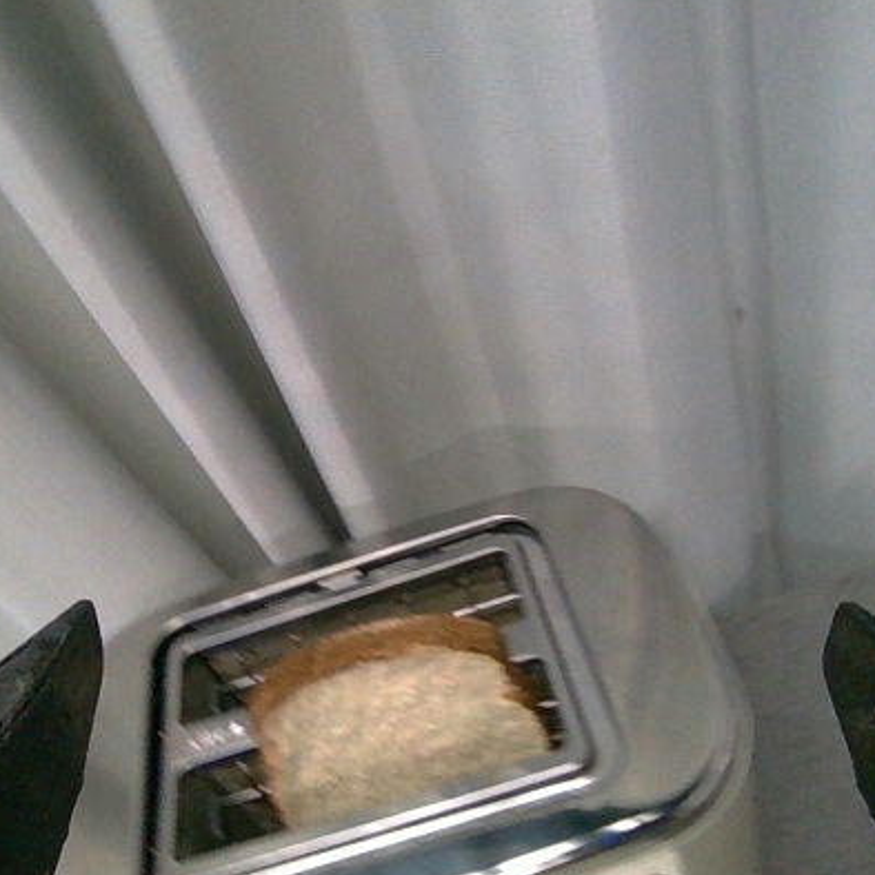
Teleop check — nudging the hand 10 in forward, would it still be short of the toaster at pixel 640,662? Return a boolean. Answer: False
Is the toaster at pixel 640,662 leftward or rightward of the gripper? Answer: For the toaster at pixel 640,662, it's right.
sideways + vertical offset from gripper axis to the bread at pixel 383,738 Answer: It's 0.5 cm to the left and 16.8 cm down in the gripper's frame.
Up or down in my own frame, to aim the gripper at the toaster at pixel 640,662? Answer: The gripper should go down.
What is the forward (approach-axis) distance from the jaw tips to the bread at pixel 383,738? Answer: That'd be 12.8 cm.
